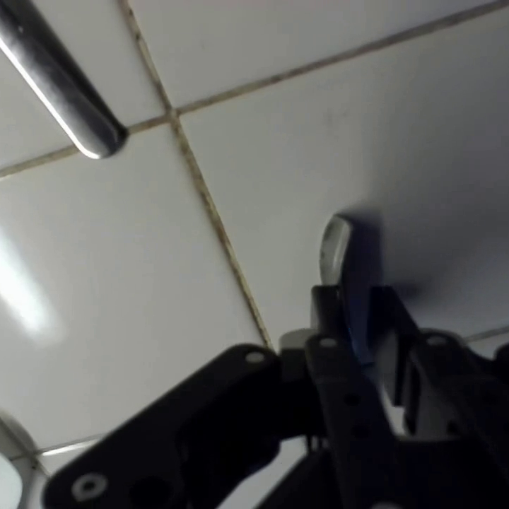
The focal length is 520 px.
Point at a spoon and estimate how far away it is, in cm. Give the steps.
Position in the image: (71, 92)
Opposite edges: (29, 85), (69, 53)
Size in the image = sqrt((69 - 29)**2 + (85 - 53)**2) = 51 px
True size ~ 1.4 cm
Distance from the camera = focal length * true size / size in the image = 520 * 1.4 / 51 = 14.3 cm
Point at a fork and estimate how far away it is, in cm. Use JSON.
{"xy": [334, 247], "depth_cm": 16.4}
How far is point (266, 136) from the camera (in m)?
0.149
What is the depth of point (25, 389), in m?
0.196
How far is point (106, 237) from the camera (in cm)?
16.3
